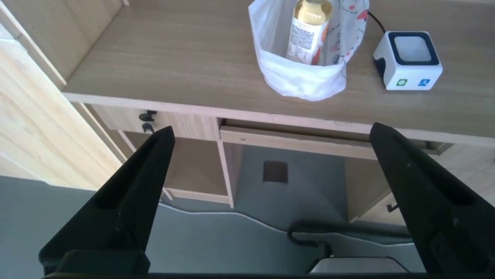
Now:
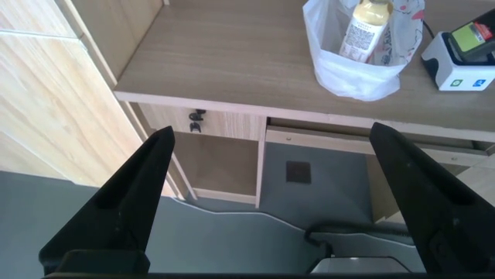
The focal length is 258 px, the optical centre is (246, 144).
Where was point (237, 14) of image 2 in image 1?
[196, 14]
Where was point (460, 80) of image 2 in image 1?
[405, 80]
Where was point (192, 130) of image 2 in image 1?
[145, 131]
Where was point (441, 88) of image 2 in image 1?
[388, 88]
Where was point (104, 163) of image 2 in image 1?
[72, 164]
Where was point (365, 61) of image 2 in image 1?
[310, 61]
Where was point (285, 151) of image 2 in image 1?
[262, 151]
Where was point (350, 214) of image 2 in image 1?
[325, 214]
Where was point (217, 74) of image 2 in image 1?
[167, 75]
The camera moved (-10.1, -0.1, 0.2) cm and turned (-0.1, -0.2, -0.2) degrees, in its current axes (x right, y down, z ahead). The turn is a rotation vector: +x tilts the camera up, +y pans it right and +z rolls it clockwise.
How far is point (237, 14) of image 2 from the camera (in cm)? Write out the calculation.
Same point in image 1: (196, 14)
Lens distortion: small
Corrected for the turn = (196, 14) rotated by (0.1, 0.2, 0.2) degrees = (197, 13)
Parallax in x = 197 − 237 = -40 px
Pixels from centre = 197 − 246 = -49 px
Depth = (focal length × move right − pixels from centre × move ahead) / parallax = (258 × (-10.1) − (-49) × 0.2) / (-40) = (-2605.8 − (-9.8)) / (-40) = -2596 / (-40) = 64.9 cm
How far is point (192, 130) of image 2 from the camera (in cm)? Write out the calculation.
Same point in image 1: (145, 131)
Lens distortion: small
Corrected for the turn = (145, 131) rotated by (0.1, 0.2, 0.2) degrees = (146, 130)
Parallax in x = 146 − 192 = -46 px
Pixels from centre = 146 − 246 = -100 px
Depth = (focal length × move right − pixels from centre × move ahead) / parallax = (258 × (-10.1) − (-100) × 0.2) / (-46) = (-2605.8 − (-20)) / (-46) = -2585.8 / (-46) = 56.2 cm
